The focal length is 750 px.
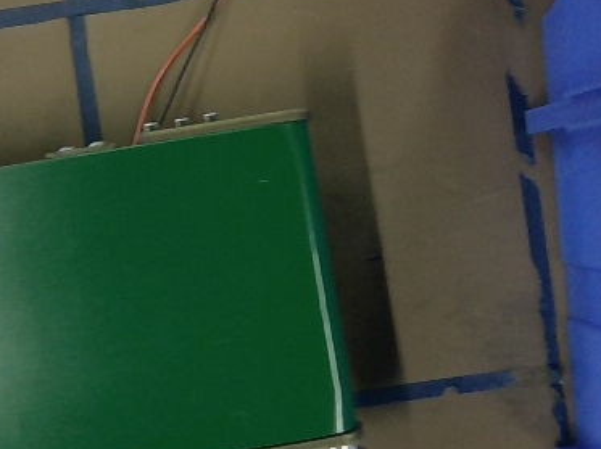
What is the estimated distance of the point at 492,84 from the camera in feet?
1.42

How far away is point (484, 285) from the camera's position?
17.12 inches

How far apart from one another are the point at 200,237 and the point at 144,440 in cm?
10.0

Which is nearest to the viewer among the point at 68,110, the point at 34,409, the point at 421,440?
the point at 34,409

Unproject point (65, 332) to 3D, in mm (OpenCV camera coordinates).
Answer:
(-111, 51, 344)

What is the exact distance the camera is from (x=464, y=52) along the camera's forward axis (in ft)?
1.41

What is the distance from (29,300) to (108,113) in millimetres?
121

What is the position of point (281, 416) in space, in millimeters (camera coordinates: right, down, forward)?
(-9, 90, 353)

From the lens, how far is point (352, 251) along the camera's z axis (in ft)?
1.40

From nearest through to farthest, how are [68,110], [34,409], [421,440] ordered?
[34,409] → [68,110] → [421,440]

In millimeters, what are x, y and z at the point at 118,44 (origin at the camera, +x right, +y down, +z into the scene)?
(-101, -100, 409)

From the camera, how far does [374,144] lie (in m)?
0.43

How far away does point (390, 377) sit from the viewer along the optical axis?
0.43 metres

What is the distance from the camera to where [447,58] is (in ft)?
1.41

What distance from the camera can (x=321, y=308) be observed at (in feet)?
1.17

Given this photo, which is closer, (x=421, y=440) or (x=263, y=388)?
(x=263, y=388)

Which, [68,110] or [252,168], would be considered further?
[68,110]

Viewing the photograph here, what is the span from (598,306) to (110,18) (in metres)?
0.30

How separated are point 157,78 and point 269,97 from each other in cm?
6.4

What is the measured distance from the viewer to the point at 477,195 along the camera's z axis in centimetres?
43.3

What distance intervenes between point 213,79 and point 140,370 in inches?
6.57

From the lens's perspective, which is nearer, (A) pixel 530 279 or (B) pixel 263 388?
(B) pixel 263 388

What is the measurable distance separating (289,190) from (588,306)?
0.577ft
